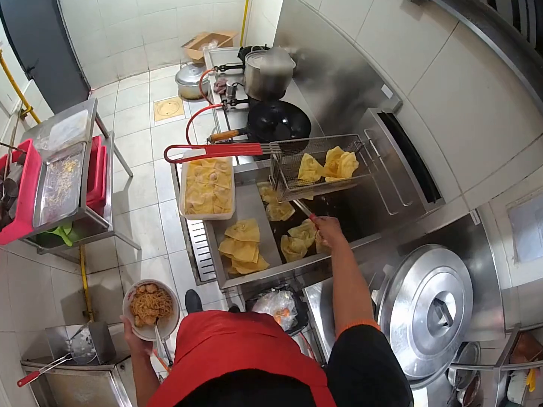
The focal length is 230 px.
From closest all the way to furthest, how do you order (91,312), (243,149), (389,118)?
(243,149)
(389,118)
(91,312)

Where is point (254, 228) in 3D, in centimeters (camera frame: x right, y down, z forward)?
(-5.7, 8.4, 77.9)

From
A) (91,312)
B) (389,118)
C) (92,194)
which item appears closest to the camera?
(389,118)

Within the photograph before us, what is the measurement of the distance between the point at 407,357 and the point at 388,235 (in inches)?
18.09

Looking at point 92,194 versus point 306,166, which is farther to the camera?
point 92,194

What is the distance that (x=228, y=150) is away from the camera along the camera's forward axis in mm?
484

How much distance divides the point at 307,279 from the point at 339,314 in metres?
1.147

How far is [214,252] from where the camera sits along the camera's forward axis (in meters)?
0.672

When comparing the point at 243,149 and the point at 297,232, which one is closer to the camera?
the point at 243,149

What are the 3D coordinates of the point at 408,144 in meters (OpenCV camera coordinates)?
(0.464, -0.201, 0.659)

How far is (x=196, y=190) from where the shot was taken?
2.269ft

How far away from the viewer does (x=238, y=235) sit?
28.85 inches

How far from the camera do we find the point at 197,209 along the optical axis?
26.03 inches

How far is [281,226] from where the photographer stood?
862mm

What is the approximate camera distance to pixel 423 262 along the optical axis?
0.617 m

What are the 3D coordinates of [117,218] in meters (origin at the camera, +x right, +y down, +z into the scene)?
(-1.223, 0.104, 1.536)

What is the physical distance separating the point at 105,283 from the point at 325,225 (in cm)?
157.6

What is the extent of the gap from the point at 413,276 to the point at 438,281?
0.125 meters

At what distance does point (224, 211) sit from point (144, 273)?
1103 millimetres

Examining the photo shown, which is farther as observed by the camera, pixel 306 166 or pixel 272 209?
pixel 272 209

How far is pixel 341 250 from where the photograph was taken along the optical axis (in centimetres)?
58.5

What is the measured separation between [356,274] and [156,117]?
2.236m

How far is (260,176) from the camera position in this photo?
3.094 ft
